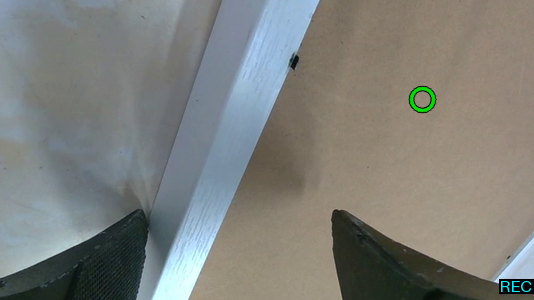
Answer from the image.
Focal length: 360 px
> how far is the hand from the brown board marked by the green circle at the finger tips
113 millimetres
